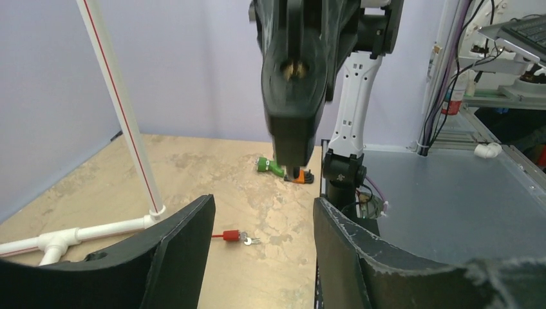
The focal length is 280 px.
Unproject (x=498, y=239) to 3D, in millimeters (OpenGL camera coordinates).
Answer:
(451, -169, -558)

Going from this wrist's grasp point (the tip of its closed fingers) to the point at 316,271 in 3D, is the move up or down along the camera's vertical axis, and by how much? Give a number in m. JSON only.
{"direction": "down", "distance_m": 0.190}

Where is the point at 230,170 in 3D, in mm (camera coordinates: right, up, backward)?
(-132, -40, -785)

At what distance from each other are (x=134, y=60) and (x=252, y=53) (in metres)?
0.38

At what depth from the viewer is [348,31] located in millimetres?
184

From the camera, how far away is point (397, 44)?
0.73 metres

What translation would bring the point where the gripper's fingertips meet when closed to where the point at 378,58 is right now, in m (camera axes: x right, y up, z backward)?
(0.185, 0.195, -0.332)

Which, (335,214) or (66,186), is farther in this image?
(66,186)

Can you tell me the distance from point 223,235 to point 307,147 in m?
0.47

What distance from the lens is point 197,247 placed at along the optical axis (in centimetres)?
11.3

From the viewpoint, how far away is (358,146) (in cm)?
54.2

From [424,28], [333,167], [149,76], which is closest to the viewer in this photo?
[333,167]

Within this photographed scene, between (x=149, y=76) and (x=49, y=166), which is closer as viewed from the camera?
(x=49, y=166)

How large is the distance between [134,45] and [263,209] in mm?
644

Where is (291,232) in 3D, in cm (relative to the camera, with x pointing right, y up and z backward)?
(3.0, -16.0, -58.9)

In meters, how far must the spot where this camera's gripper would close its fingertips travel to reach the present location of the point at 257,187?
0.57

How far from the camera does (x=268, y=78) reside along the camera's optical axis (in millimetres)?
117

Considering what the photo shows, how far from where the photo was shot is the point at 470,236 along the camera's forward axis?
0.56m

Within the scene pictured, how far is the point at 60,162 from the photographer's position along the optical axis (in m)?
0.79

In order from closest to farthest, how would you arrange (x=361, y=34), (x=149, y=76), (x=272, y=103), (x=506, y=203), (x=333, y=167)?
(x=272, y=103) < (x=361, y=34) < (x=333, y=167) < (x=506, y=203) < (x=149, y=76)

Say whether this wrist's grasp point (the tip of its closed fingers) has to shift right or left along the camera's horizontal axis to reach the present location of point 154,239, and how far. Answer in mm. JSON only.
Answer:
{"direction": "left", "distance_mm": 30}

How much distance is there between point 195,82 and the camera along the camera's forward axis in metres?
0.87

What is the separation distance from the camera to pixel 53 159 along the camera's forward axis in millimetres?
761

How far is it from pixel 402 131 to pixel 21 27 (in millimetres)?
1041

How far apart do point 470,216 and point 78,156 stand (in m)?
1.07

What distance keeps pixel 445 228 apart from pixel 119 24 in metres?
1.02

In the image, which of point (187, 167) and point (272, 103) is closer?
point (272, 103)
